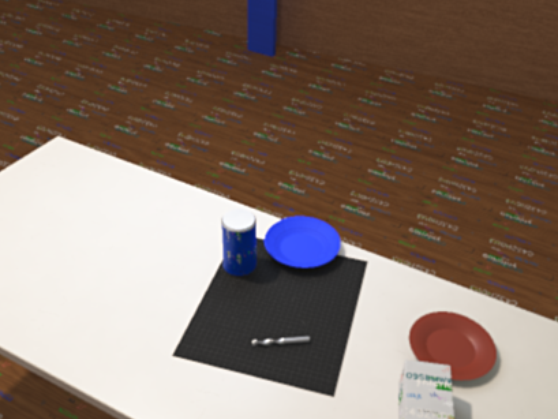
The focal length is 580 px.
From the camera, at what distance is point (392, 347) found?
100.5 centimetres

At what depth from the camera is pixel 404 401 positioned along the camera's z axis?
852mm

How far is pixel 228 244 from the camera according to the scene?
1.08 meters

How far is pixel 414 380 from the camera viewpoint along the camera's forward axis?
2.855 feet

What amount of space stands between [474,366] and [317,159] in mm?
2049

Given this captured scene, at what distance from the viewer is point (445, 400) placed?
2.766 ft

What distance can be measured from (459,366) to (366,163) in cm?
202.5

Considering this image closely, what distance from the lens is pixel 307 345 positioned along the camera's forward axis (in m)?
1.00

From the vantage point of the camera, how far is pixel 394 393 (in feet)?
3.05

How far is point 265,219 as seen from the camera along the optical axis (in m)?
1.27

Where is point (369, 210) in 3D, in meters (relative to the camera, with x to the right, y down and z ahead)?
(0.411, 0.008, 2.626)

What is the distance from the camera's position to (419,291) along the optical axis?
3.658ft

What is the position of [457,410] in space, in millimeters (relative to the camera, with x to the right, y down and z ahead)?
(290, 325, 908)

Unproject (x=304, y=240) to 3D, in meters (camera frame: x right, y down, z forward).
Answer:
(0.055, 0.067, 1.213)

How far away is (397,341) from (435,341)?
68 mm
